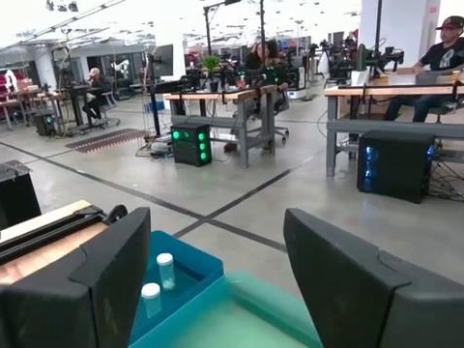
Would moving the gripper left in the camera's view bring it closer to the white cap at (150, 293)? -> yes
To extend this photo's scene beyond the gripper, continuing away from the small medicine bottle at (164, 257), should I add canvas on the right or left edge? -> right
